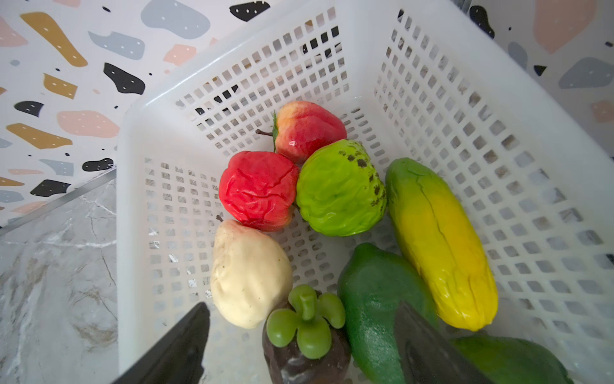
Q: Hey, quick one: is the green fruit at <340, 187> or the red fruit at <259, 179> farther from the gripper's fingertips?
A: The red fruit.
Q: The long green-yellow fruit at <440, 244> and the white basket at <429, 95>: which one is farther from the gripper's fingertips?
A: The white basket.
